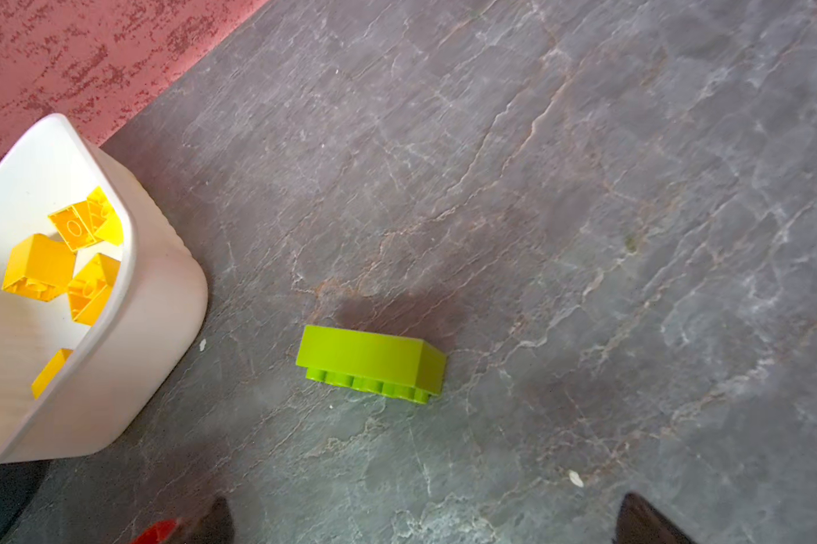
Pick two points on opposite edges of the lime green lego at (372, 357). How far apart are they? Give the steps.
True size: about 2.4 cm
Edges: (365, 391), (377, 334)
Size in pixels = sqrt((377 - 365)^2 + (391 - 334)^2) = 58 px
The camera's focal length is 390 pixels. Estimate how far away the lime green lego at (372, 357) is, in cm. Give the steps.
Depth = focal length * true size / size in pixels = 390 * 2.4 / 58 = 16.1 cm
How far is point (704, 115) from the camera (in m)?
0.180
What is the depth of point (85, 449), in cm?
23.9
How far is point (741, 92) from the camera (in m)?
0.176
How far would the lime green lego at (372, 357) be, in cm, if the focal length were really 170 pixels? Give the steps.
Depth = focal length * true size / size in pixels = 170 * 2.4 / 58 = 7.0 cm
